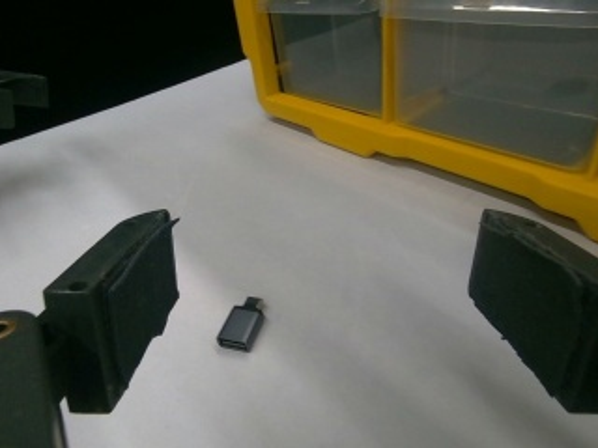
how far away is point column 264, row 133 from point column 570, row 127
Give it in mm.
221 millimetres
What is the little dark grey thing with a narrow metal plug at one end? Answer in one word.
Adapter
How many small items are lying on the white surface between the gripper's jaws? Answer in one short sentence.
There is one small item between the jaws.
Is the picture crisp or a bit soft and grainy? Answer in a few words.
A bit soft and grainy.
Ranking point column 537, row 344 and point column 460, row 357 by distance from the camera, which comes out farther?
point column 460, row 357
